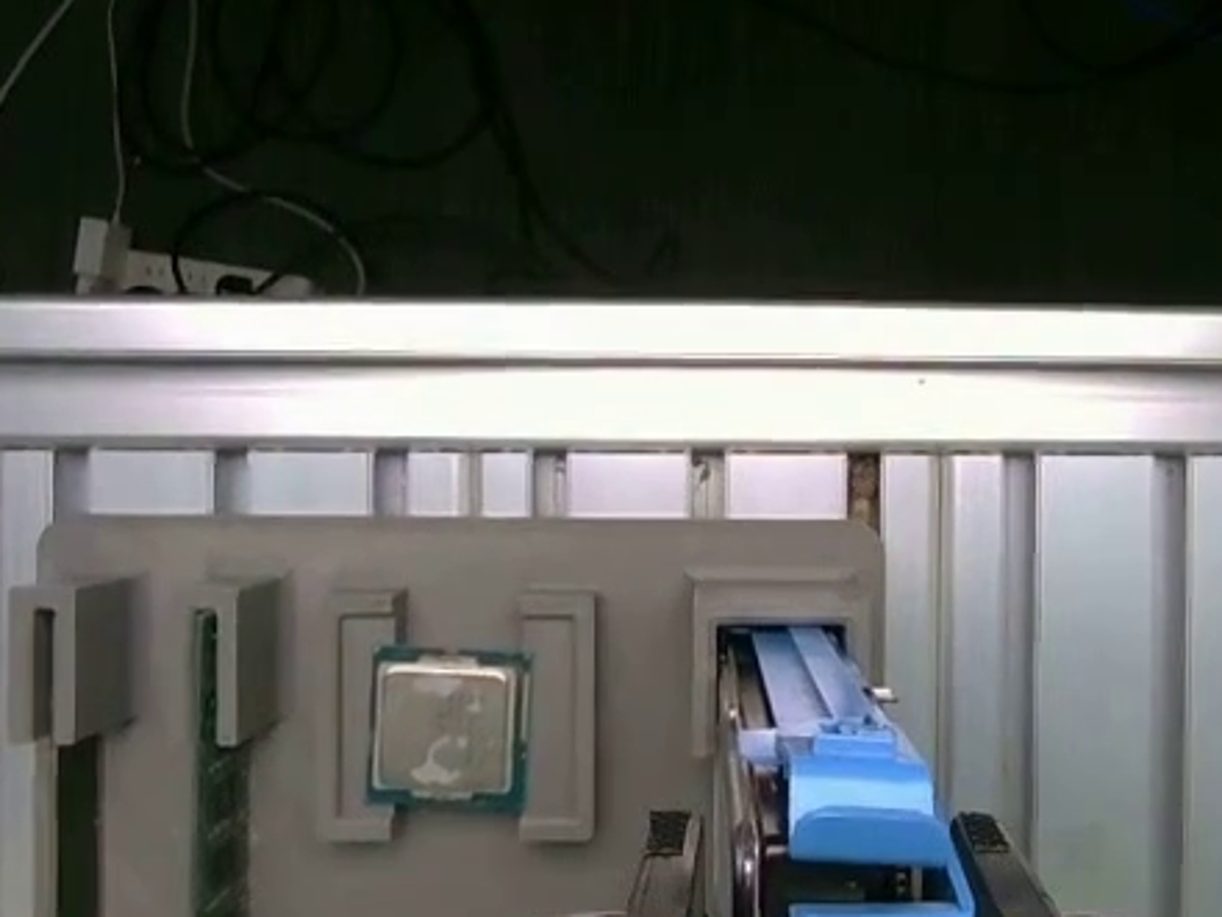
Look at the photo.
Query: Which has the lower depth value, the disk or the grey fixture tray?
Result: the disk
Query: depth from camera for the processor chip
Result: around 0.256 m
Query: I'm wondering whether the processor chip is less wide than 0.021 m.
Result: no
